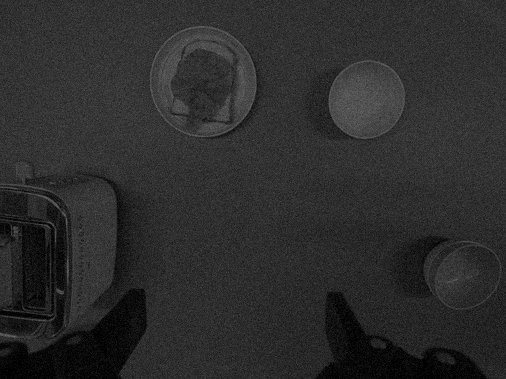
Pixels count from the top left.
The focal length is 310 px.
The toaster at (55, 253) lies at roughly 47 cm from the camera.
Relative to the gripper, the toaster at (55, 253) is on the left.
